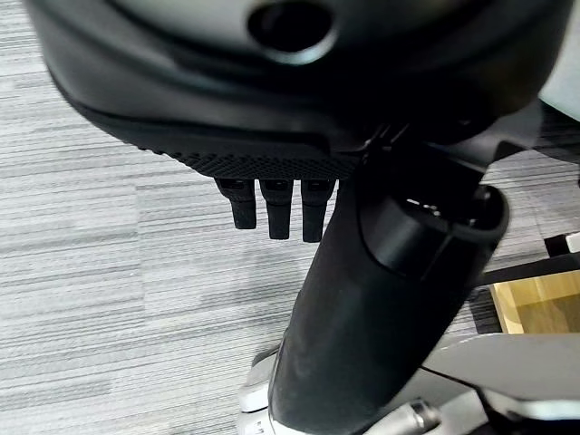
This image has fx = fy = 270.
From the viewpoint of this photo, the point at 470,396 is 11 centimetres away.
The point at 430,385 lies at a distance from the point at 155,259 of about 55 centimetres.
In this image, the depth of the point at 383,378 is roughly 8 centimetres.
The point at 430,385 sits 13 centimetres from the camera.
The distance from the camera to the point at 129,412 is 50 centimetres.
Looking through the camera, the point at 59,325 is about 52 centimetres away.
The distance separating the point at 59,325 and the point at 383,378 is roughly 67 centimetres.
Measured from the camera, the point at 52,350 is 51 centimetres away.
